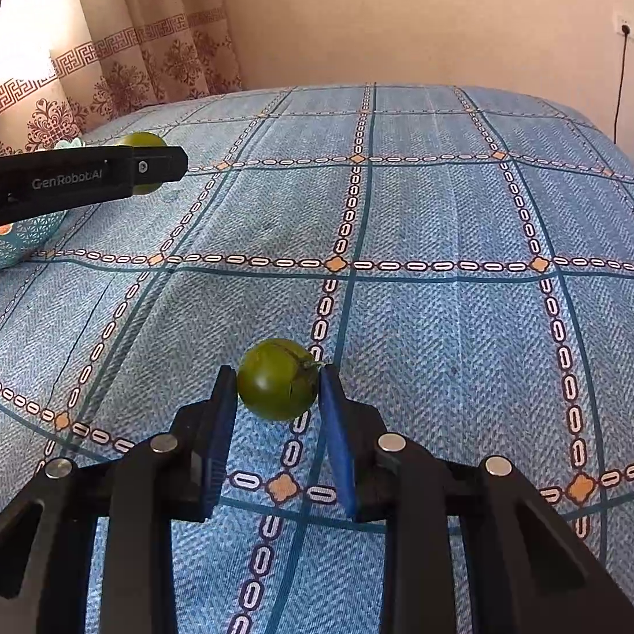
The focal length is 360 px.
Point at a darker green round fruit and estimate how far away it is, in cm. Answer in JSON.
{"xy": [279, 377], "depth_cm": 11.5}
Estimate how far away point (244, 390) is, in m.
0.119
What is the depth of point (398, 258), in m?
0.206
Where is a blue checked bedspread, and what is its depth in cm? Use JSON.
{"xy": [494, 280], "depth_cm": 17.5}
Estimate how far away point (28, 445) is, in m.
0.155
